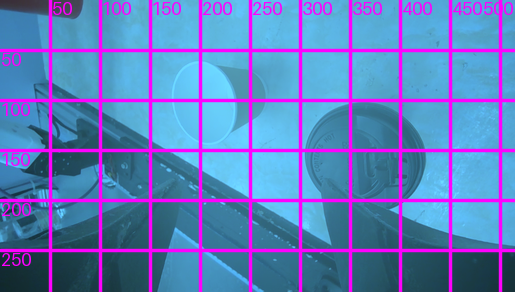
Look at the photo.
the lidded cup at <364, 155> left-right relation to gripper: Right
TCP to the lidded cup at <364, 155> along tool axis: 4.1 cm
